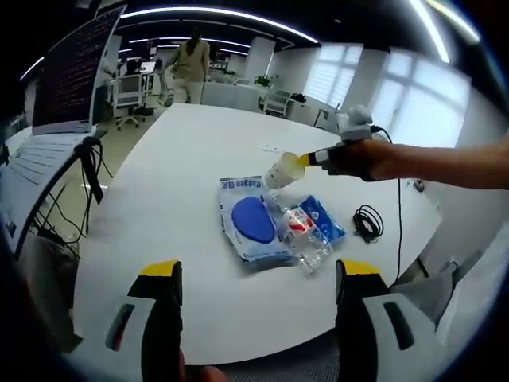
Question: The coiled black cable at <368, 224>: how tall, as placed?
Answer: It stands 2.3 cm high.

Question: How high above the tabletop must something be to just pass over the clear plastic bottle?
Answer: It reaches 5.7 cm.

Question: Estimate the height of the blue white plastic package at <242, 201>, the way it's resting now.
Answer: It stands 2.8 cm high.

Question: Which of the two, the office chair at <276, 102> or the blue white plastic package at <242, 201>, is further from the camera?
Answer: The office chair, I'd say.

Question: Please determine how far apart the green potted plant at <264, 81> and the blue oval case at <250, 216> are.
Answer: I'd say 378.0 cm.

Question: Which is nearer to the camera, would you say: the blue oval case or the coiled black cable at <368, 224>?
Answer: The blue oval case is closest.

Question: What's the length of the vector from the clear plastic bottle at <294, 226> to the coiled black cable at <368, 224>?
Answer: The distance is about 31.9 cm.

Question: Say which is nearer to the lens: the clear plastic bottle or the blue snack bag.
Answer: The clear plastic bottle, it seems.

